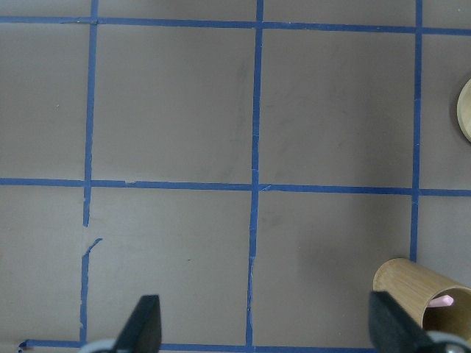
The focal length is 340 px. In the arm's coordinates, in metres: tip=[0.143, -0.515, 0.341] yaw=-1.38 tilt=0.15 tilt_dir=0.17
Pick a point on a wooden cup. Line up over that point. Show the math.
Wooden cup: pixel (413, 284)
Going straight down, the gripper lands at: (246, 228)
Gap right in the picture ≈ 0.201 m
Gap up in the picture ≈ -0.064 m
Picture right, in the arm's axes = (cos(yaw), sin(yaw)) = (cos(-1.38), sin(-1.38)) = (0.190, -0.982)
Picture up, in the arm's axes = (-sin(yaw), cos(yaw)) = (0.982, 0.190)
Move = gap right × picture right + gap up × picture up = 0.201 × (0.190, -0.982) + (-0.064) × (0.982, 0.190) = (-0.025, -0.210) m
Goal = tip + move = (0.143, -0.515) + (-0.025, -0.210) = (0.118, -0.725) m
Distance to move = √((-0.025)² + (-0.210)²) = 0.211 m
Lined up before the move (within 0.02 m)? 0.211 ≥ 0.02, so no
